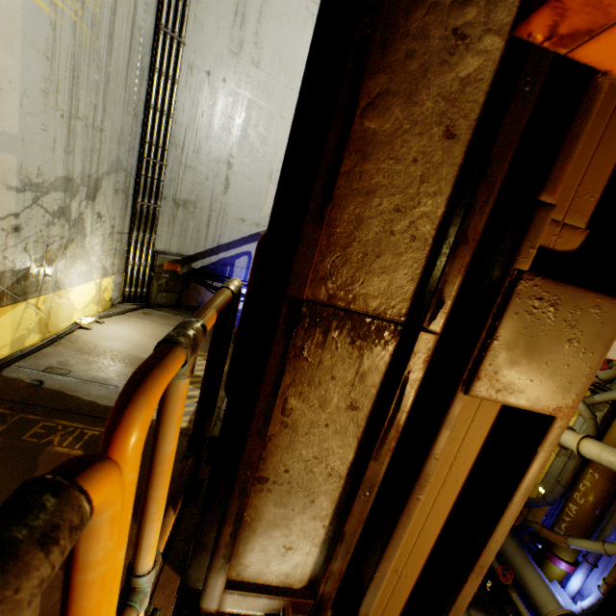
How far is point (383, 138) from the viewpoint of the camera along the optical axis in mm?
960

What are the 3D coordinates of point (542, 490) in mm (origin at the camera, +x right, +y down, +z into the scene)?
(7211, 5612, 9477)

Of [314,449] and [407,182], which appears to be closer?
[407,182]

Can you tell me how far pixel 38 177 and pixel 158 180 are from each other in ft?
5.85

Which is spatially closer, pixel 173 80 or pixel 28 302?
pixel 28 302

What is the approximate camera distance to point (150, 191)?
416 cm

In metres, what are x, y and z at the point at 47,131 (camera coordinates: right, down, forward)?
(-2.12, -1.44, 2.51)

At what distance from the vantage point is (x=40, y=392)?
2.38m

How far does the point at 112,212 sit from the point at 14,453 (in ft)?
9.19

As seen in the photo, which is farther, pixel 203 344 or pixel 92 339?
pixel 203 344

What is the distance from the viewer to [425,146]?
0.97m

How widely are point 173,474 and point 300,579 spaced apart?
1025 mm

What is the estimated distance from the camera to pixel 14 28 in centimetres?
206

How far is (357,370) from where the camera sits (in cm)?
117

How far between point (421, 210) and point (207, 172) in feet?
14.2

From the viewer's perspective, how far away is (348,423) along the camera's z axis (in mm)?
1229

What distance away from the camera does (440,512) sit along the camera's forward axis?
4.91ft

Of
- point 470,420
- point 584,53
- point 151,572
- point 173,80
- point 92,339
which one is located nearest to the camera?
point 584,53

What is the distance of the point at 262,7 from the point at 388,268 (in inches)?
203

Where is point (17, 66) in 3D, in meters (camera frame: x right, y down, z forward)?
(-2.02, -1.68, 2.14)

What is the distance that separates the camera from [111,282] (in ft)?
13.3

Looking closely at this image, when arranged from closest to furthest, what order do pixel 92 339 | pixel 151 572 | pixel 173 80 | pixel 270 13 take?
pixel 151 572 < pixel 92 339 < pixel 173 80 < pixel 270 13

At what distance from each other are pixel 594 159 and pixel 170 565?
2507mm
